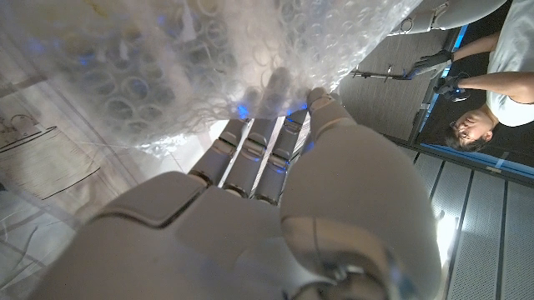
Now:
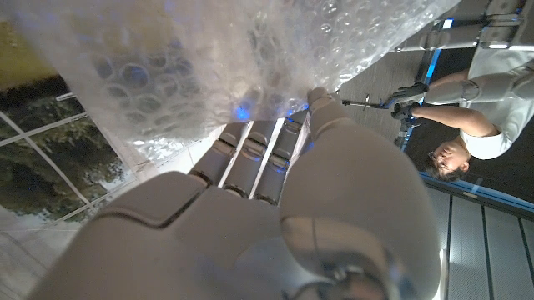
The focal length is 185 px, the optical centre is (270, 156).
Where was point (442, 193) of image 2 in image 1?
[464, 168]
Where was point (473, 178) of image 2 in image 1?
[498, 152]
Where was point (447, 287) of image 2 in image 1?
[455, 252]
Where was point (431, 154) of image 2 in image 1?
[453, 124]
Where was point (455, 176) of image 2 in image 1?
[477, 145]
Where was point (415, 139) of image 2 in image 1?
[438, 111]
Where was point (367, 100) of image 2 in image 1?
[389, 71]
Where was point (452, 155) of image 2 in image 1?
[476, 124]
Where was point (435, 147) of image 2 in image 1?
[458, 116]
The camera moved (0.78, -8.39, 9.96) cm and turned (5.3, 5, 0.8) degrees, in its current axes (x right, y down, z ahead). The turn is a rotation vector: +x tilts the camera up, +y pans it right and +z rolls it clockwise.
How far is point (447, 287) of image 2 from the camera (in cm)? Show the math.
Match in image 1: (455, 252)
Lens distortion: small, but non-square pixels can throw off triangulation
Depth ≈ 119.7 cm
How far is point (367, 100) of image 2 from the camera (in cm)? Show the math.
Match in image 1: (389, 71)
Lens distortion: small, but non-square pixels can throw off triangulation
Depth ≈ 181.0 cm
